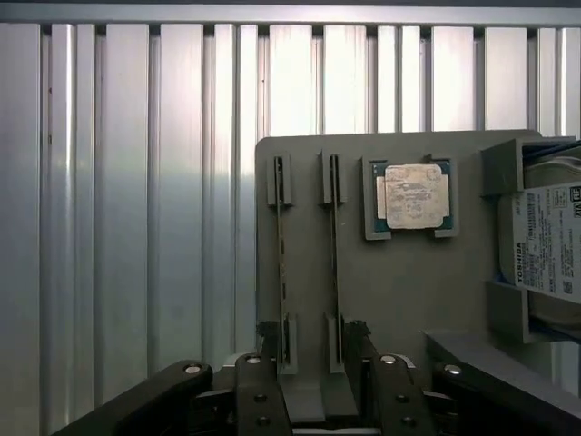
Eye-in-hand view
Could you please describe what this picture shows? A robot gripper is positioned over a grey fixture holding computer parts, which rests on a ribbed metal surface.
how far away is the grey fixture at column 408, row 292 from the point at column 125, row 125 ~0.237 metres.
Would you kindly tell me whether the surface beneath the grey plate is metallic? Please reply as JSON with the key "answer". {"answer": "yes"}
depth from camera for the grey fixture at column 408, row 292 ~0.251 metres.
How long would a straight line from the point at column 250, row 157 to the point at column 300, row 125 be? ~0.043 metres.
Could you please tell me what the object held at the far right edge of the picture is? A Toshiba hard drive
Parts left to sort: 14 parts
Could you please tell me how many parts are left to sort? There are 14 parts left to sort.
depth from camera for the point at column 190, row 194 ~0.259 metres.
